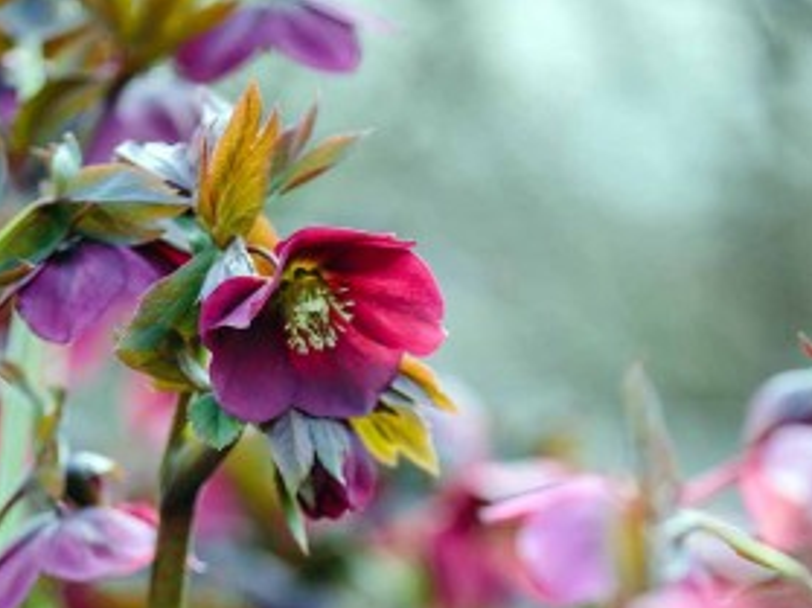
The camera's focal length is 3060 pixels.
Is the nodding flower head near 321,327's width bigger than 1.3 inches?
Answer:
yes
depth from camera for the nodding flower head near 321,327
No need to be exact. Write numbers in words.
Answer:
twenty-five inches
